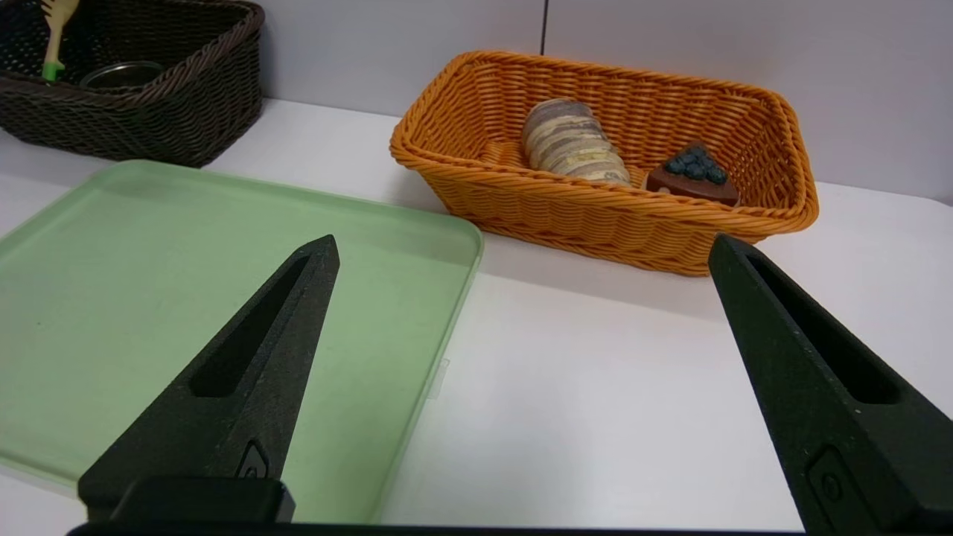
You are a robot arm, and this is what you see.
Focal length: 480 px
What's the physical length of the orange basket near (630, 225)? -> ~29.5 cm
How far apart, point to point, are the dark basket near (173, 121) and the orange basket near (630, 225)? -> ~40.7 cm
